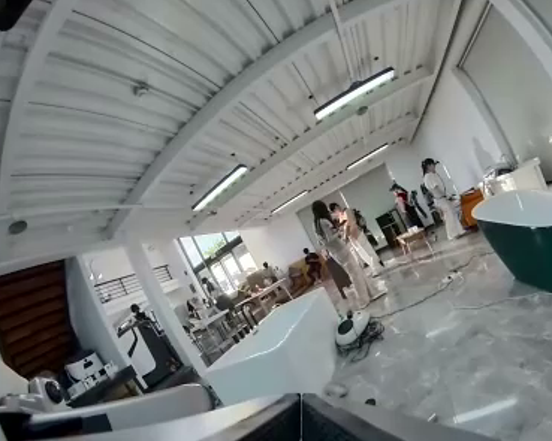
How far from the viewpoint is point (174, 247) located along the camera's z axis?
5.166m

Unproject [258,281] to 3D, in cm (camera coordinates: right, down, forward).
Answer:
(-43.5, 140.4, 513.2)

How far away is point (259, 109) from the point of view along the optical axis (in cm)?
295.3

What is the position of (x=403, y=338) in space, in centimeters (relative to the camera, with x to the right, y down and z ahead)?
(102.6, 90.8, 146.6)

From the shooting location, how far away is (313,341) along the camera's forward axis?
5.050 ft

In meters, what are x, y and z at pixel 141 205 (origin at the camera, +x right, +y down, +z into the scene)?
(-1.850, -0.277, 3.020)

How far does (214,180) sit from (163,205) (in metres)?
0.949

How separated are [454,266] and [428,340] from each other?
156.3 centimetres

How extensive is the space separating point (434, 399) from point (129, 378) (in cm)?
294.8

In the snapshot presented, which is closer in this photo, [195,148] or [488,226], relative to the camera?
[488,226]

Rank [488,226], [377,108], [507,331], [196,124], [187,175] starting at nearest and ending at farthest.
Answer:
1. [507,331]
2. [488,226]
3. [196,124]
4. [187,175]
5. [377,108]

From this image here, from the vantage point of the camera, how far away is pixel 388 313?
6.878 ft

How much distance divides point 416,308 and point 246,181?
3.565 metres

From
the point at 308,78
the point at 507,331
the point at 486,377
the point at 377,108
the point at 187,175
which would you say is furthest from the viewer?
the point at 377,108

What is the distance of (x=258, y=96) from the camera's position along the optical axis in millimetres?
2713

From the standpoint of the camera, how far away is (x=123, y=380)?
6.190 feet

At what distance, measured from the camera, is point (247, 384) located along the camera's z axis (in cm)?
125.6

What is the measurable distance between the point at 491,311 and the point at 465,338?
1.119 feet

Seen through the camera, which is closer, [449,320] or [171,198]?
[449,320]

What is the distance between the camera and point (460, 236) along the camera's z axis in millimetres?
3421

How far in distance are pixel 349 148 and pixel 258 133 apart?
2.818 meters

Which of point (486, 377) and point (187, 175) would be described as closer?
point (486, 377)

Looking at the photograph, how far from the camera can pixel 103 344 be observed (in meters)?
2.738
